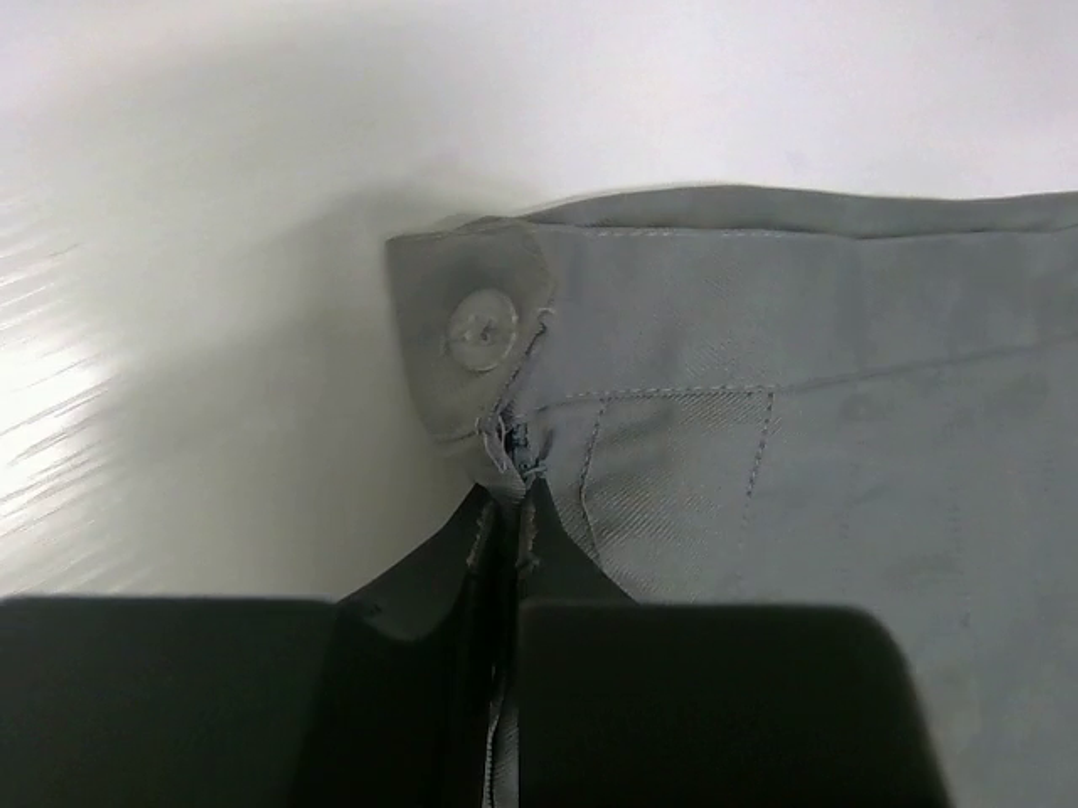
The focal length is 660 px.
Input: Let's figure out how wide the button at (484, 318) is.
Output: 14 mm
